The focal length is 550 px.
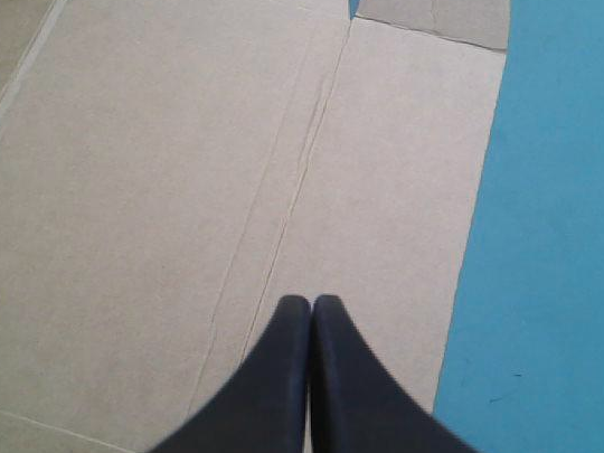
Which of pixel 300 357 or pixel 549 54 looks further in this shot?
pixel 549 54

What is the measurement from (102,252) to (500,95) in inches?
9.78

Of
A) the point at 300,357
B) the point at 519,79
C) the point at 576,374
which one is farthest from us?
the point at 519,79

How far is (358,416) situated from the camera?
76mm

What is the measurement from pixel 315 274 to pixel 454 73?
6.03 inches

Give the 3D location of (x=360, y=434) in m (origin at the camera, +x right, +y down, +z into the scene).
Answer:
(0.007, 0.026, 0.072)

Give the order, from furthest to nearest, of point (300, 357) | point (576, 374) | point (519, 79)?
point (519, 79), point (576, 374), point (300, 357)

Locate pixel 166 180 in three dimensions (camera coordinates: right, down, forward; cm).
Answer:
(-7.7, -2.6, 31.4)

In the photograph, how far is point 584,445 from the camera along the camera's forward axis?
0.908 ft

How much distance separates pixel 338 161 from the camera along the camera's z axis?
31.9 centimetres

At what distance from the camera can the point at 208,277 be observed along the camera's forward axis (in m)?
0.30

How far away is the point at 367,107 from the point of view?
32.9 cm

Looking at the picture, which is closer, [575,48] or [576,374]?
[576,374]

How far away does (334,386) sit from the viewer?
85 mm

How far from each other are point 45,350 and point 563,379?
261mm

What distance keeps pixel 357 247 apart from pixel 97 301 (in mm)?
140

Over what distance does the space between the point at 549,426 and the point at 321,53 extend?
0.790 feet

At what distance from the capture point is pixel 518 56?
0.34 meters

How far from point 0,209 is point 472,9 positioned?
30.9 centimetres

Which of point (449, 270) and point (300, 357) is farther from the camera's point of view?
point (449, 270)

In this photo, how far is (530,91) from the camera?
333mm

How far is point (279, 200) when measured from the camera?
31.1 centimetres

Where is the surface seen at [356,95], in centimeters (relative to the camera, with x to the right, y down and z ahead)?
(3.3, -8.0, 33.2)
